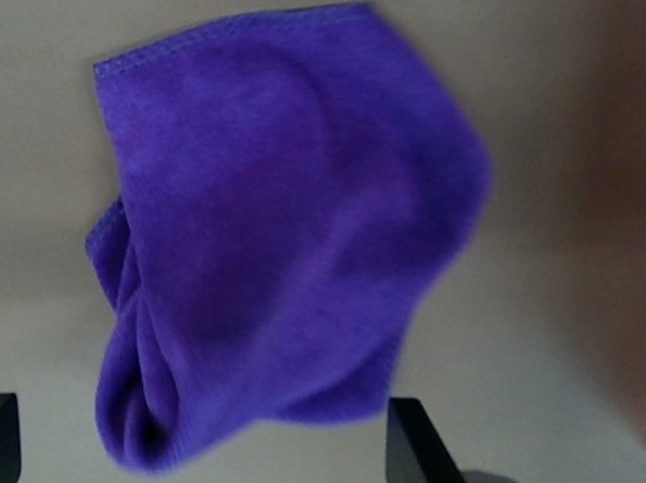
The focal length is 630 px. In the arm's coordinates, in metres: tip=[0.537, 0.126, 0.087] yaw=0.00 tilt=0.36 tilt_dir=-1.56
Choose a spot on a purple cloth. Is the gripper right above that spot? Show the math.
Purple cloth: pixel (281, 237)
Spot straight below the gripper: (215, 285)
Error right in the image ~ 0.023 m
Error up in the image ~ 0.011 m
Image right, in the arm's axes = (cos(yaw), sin(yaw)) = (cos(0.00), sin(0.00)) = (1.000, 0.000)
Image up, in the arm's axes = (-sin(yaw), cos(yaw)) = (0.000, 1.000)
Move = error right * image right + error up * image up = 0.023 * (1.000, 0.000) + 0.011 * (0.000, 1.000) = (0.023, 0.011) m
Target = tip + move = (0.537, 0.126) + (0.023, 0.011) = (0.560, 0.137) m
Length of the move = sqrt(0.023**2 + 0.011**2) = 0.025 m
Lined up (within 0.02 m)? 0.025 >= 0.02, so no
